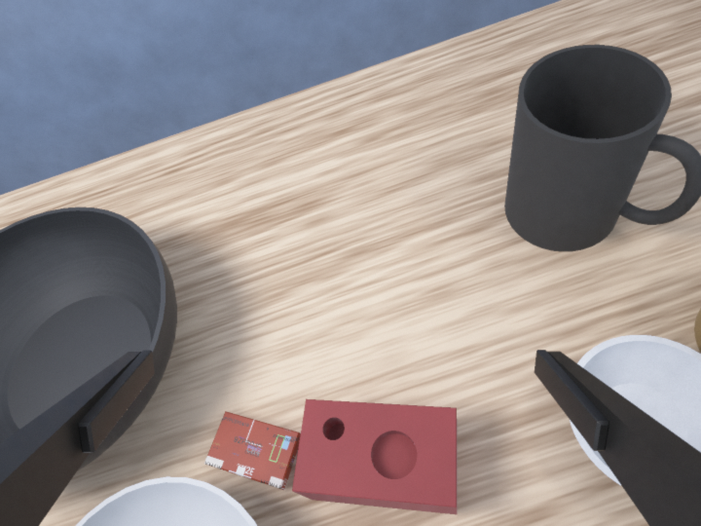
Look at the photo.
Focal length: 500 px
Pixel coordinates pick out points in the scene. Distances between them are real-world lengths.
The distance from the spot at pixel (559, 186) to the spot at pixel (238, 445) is 11 inches.
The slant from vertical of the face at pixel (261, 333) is 90 deg.
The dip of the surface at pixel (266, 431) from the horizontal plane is 0 deg.
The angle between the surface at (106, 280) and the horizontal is 36 deg.
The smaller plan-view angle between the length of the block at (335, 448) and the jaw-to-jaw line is 6 deg.
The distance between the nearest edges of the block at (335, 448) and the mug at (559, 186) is 6 inches.
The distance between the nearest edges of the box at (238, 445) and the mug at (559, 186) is 9 inches.
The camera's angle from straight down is 33 deg.
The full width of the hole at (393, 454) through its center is 1 inch.
